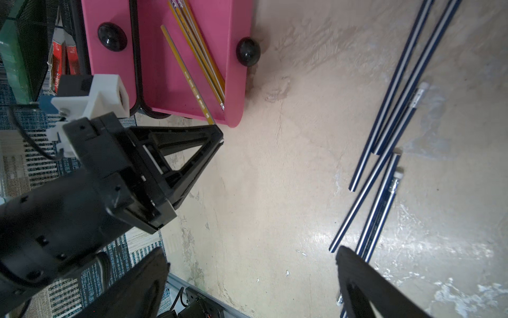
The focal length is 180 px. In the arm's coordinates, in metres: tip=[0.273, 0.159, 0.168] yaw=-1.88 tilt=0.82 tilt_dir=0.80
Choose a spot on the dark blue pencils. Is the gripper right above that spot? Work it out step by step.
Dark blue pencils: pixel (385, 143)
Spot straight below the gripper: (346, 191)
Gap right in the image ≈ 0.032 m
Gap up in the image ≈ 0.053 m
Image right, in the arm's axes = (cos(yaw), sin(yaw)) = (cos(-1.88), sin(-1.88)) = (-0.304, -0.953)
Image up, in the arm's axes = (-sin(yaw), cos(yaw)) = (0.953, -0.304)
Move = gap right * image right + gap up * image up = 0.032 * (-0.304, -0.953) + 0.053 * (0.953, -0.304) = (0.041, -0.047) m
New position = tip + move = (0.273, 0.159) + (0.041, -0.047) = (0.314, 0.112) m
Distance to move = sqrt(0.041^2 + (-0.047)^2) = 0.062 m
Lined up (within 0.02 m)? 0.062 >= 0.02, so no
